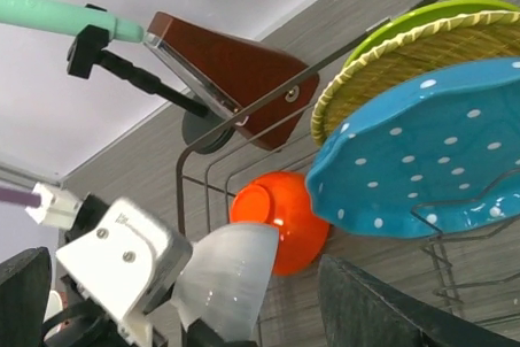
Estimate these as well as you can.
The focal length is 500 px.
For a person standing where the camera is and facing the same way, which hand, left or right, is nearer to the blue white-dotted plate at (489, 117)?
right
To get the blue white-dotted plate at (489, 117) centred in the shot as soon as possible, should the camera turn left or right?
right
